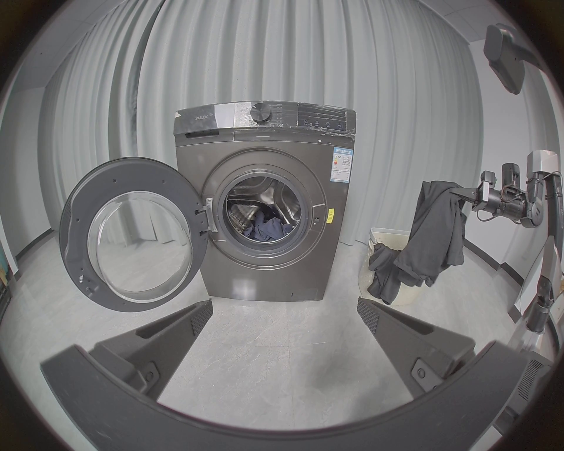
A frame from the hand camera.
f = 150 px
The Euclidean distance from point (176, 125) to the machine near (263, 275) measures 66 centimetres.
Comparing the machine near (263, 275) with point (183, 151), the nearer to the camera is point (183, 151).
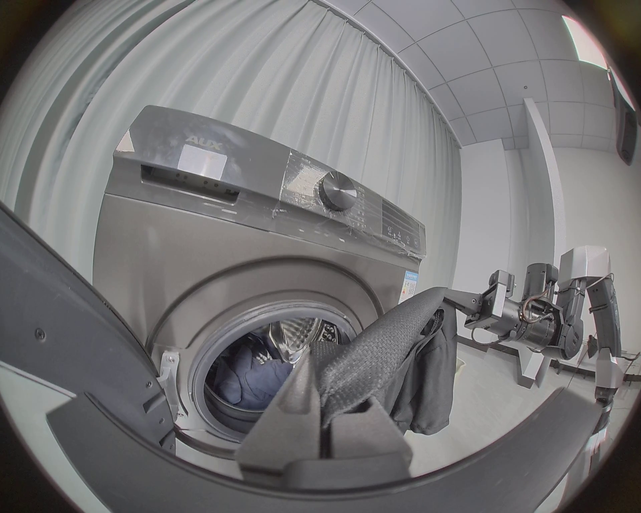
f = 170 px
The Euclidean distance from point (203, 149) to point (422, 178) measures 173 centimetres.
Comparing point (420, 232) with point (203, 149), the nearer to the camera is point (203, 149).
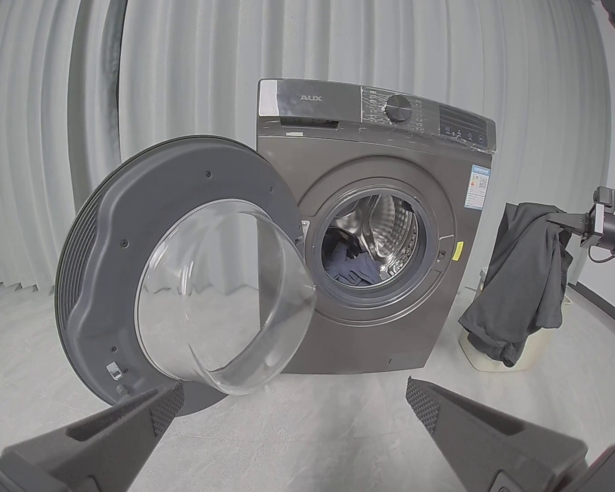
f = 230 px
The Euclidean distance from the washer near (362, 146) to the door near (128, 218) measures 45 centimetres.
Comparing the washer near (362, 146) with the door near (128, 218), the nearer to the camera is the door.
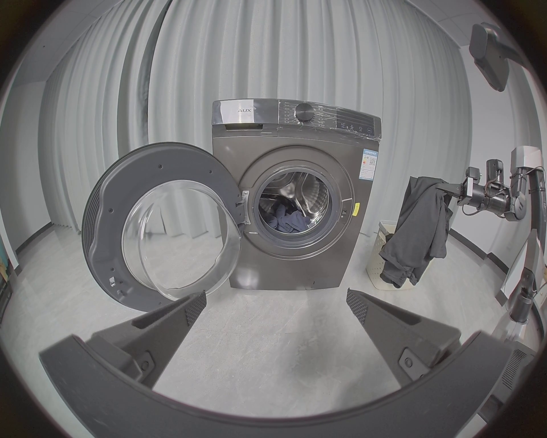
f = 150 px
The Euclidean distance from point (312, 235) to the basket near (376, 266) measures 50 centimetres.
